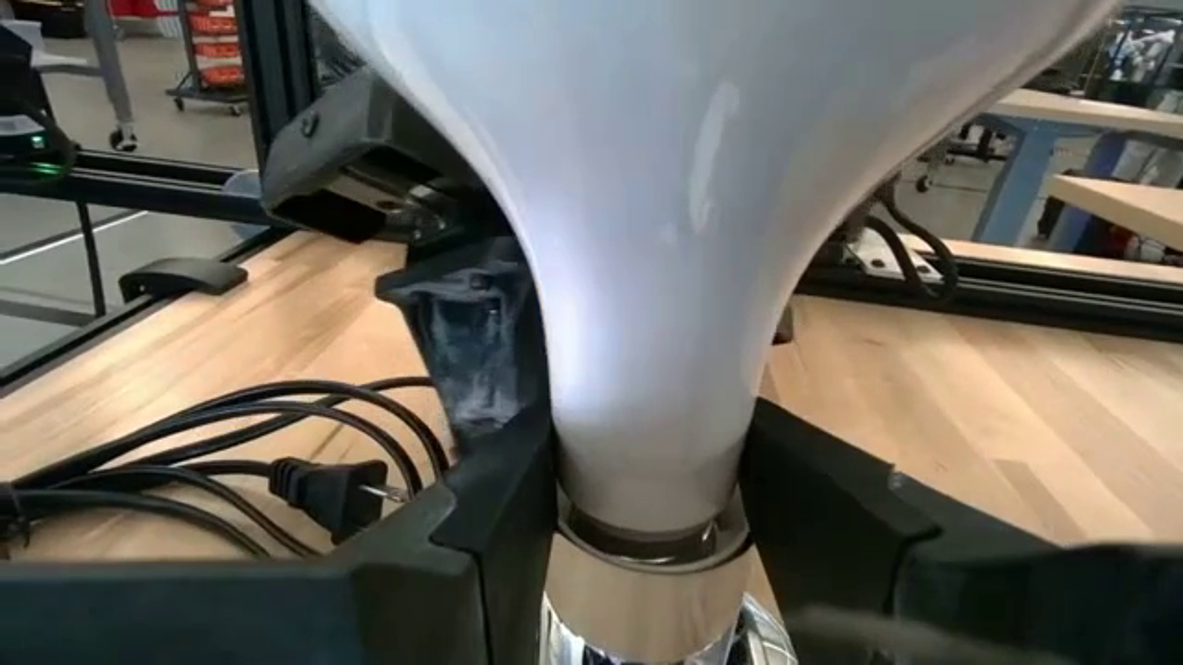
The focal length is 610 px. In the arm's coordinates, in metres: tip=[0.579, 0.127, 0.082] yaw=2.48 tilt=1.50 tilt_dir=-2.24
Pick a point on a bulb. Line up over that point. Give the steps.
Bulb: at (629, 241)
Spot straight below the gripper: below the picture
Offset right in the picture ≈ -0.011 m
Offset up in the picture ≈ -0.025 m, ignoring height (the point only appears above the landing spot because of the viewpoint)
Picture right, in the arm's axes = (cos(yaw), sin(yaw)) = (cos(2.48), sin(2.48)) = (-0.789, 0.614)
Picture up, in the arm's axes = (-sin(yaw), cos(yaw)) = (-0.614, -0.789)
Move = offset right × picture right + offset up × picture up = -0.011 × (-0.789, 0.614) + (-0.025) × (-0.614, -0.789) = (0.024, 0.013) m
New position = tip + move = (0.579, 0.127) + (0.024, 0.013) = (0.603, 0.140) m
Length of the move = √(0.024² + 0.013²) = 0.027 m
Lined up to begin with (within 0.02 m)? 0.027 ≥ 0.02, so no
